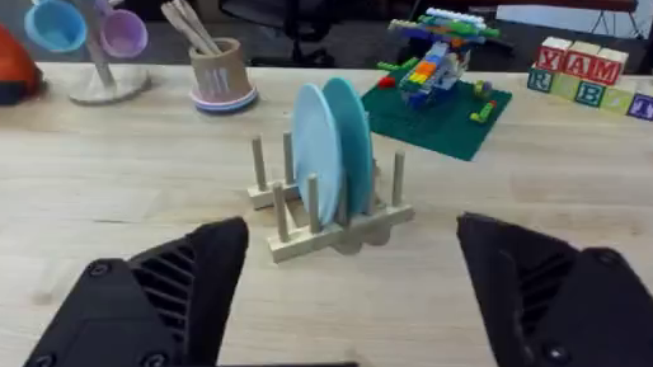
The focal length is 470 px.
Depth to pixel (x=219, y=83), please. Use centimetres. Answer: 53.8
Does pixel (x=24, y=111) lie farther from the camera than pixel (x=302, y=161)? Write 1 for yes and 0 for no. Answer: 1
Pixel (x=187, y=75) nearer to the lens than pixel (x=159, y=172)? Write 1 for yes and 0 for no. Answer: 0
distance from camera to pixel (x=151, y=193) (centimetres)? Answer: 44.9
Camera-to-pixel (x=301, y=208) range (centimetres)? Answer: 42.0
